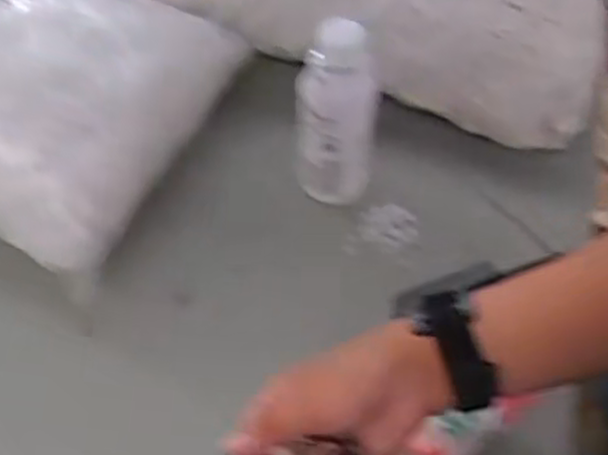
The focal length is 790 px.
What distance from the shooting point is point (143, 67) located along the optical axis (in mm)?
775

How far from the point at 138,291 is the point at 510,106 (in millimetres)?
402

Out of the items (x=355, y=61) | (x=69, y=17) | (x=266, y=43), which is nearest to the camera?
(x=355, y=61)

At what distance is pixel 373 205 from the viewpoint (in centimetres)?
78.3

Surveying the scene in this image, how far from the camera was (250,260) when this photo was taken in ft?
2.481

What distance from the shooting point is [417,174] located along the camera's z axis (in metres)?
0.798

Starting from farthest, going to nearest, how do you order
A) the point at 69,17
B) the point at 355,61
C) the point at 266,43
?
1. the point at 266,43
2. the point at 69,17
3. the point at 355,61

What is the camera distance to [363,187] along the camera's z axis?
77.4 centimetres

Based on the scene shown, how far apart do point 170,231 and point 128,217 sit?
1.70 inches

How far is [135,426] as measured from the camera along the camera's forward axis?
805 millimetres

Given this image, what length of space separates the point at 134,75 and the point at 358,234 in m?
0.272

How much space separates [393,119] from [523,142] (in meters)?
0.141

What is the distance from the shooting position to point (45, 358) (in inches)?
30.64

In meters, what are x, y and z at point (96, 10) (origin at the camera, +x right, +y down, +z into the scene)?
(-0.211, -0.221, 0.780)

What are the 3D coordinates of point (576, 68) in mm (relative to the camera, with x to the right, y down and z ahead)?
(267, -157, 776)

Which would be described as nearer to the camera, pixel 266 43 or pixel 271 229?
pixel 271 229

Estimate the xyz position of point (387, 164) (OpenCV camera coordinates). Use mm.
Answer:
(85, -65, 805)

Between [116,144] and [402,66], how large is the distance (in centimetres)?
30.4

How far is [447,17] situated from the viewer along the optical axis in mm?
743

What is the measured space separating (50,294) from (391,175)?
0.348m

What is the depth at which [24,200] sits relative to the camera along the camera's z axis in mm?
686

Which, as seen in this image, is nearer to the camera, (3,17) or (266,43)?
(3,17)
